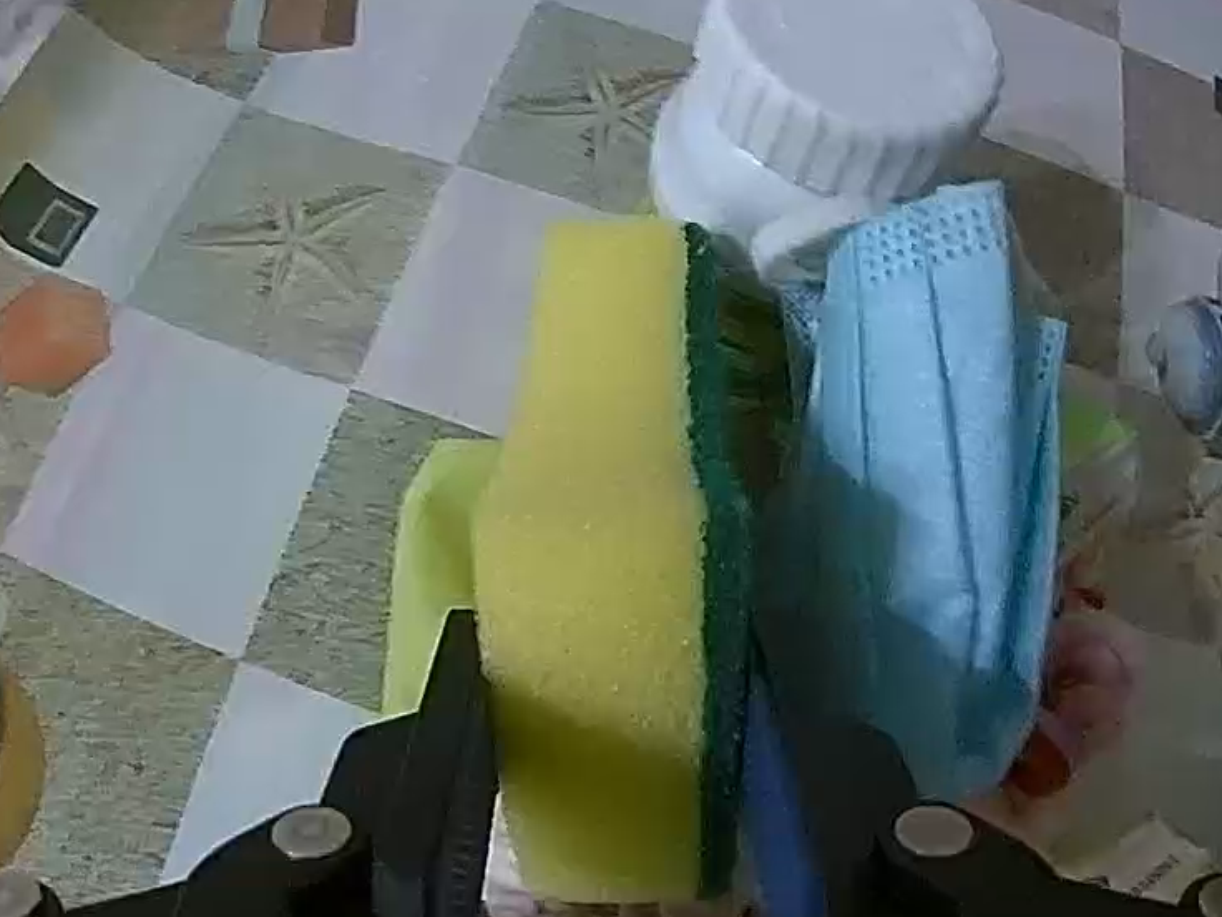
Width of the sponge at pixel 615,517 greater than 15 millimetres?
Yes.
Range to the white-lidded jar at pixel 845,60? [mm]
150 millimetres.
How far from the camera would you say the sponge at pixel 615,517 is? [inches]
4.2 inches.
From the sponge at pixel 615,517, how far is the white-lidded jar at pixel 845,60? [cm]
8.6 centimetres.
